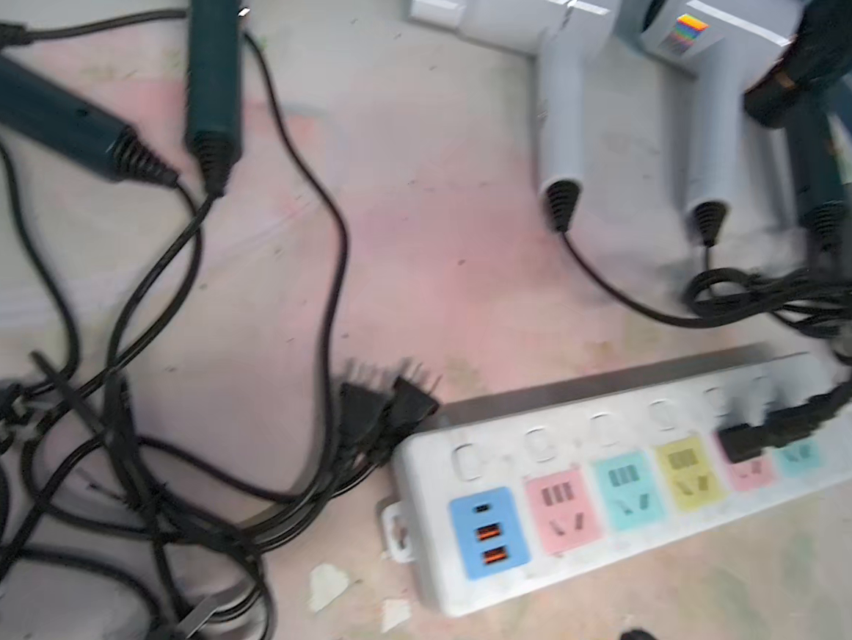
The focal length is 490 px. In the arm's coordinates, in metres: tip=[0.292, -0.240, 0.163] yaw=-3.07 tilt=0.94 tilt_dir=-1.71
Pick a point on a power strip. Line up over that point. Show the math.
Power strip: at (549, 490)
Where the gripper would land: (314, 615)
Gap right in the picture ≈ 0.108 m
Gap up in the picture ≈ 0.050 m
Picture right, in the arm's axes = (cos(yaw), sin(yaw)) = (cos(-3.07), sin(-3.07)) = (-0.997, -0.072)
Picture up, in the arm's axes = (-sin(yaw), cos(yaw)) = (0.072, -0.997)
Move = gap right · picture right + gap up · picture up = 0.108 · (-0.997, -0.072) + 0.050 · (0.072, -0.997) = (-0.104, -0.058) m
Target = tip + move = (0.292, -0.240) + (-0.104, -0.058) = (0.188, -0.298) m
Length of the move = √((-0.104)² + (-0.058)²) = 0.119 m
Already lined up (within 0.02 m)? 0.119 ≥ 0.02, so no
